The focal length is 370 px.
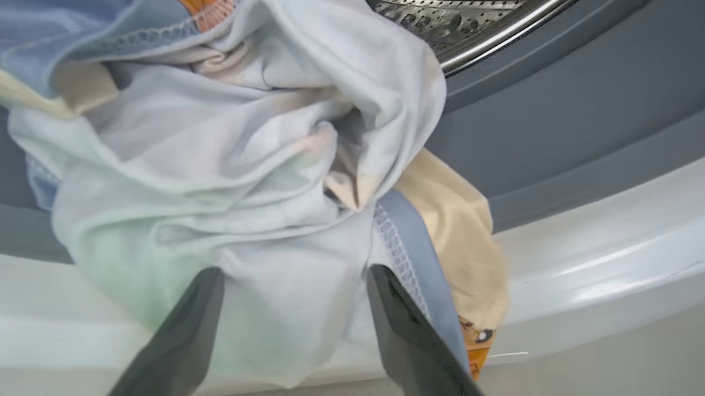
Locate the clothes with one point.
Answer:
(232, 147)

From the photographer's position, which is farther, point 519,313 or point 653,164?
point 519,313

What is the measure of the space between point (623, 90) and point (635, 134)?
16mm

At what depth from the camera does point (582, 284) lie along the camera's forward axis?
0.171 meters

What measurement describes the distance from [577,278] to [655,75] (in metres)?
0.089

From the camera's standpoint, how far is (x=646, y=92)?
11.7 centimetres

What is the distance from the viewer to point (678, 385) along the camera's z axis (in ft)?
1.483

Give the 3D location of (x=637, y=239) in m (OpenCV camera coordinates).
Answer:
(0.109, 0.016, 0.150)

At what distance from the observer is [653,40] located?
0.394ft

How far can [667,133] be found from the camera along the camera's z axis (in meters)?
0.110

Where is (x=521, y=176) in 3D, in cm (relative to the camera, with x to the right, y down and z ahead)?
(5.6, -0.7, 13.1)

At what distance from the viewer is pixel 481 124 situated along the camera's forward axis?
14.8cm

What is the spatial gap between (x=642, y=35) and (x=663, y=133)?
35mm

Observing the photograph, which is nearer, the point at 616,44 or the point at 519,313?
the point at 616,44

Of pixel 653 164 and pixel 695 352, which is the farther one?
pixel 695 352

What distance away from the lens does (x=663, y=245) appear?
6.03 inches

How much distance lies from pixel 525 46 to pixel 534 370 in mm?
396

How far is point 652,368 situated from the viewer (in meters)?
0.457
